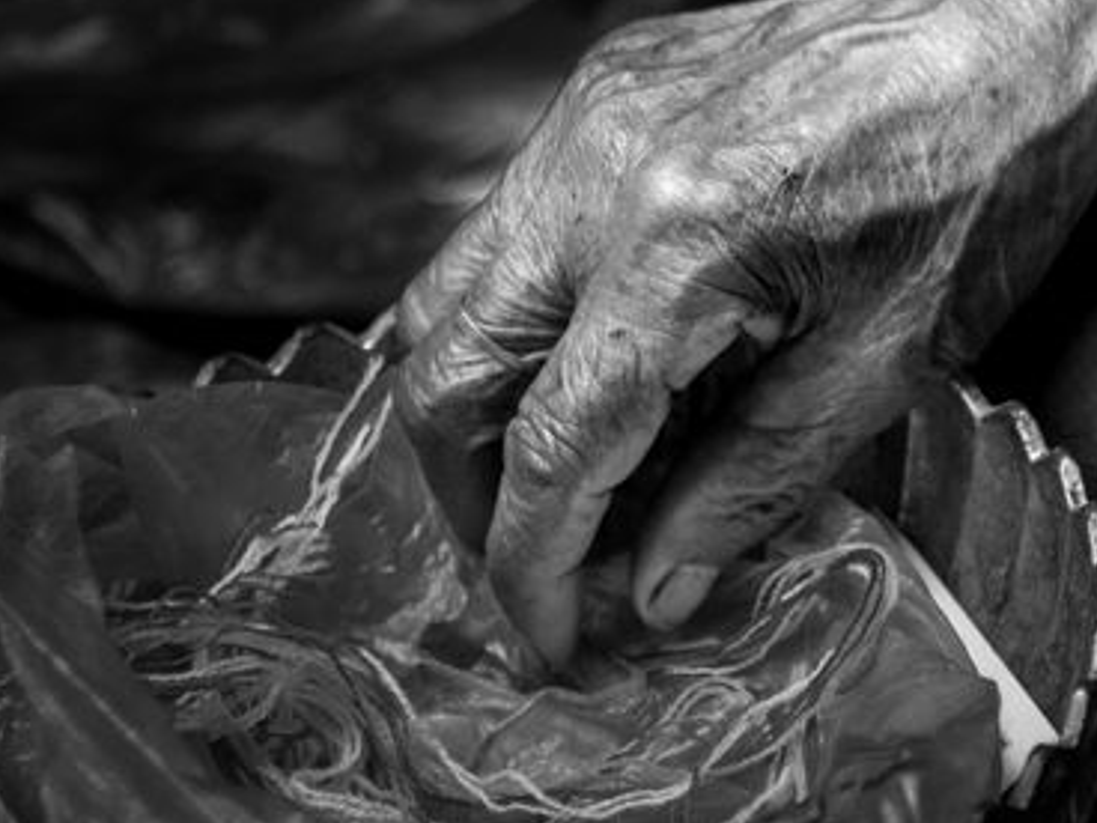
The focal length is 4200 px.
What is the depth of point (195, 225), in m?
1.039
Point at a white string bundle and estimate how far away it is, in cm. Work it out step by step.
Pixel: (448, 794)
Endpoints: (126, 657), (806, 729)
Apparent size = √((806 − 126)² + (729 − 657)²) = 684 px
Physical size ≈ 12.1 cm
Depth = focal length × physical size ÷ apparent size = 4200 × 12.1 ÷ 684 = 74.3 cm
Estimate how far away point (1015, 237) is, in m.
0.769
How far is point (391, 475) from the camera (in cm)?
77.0
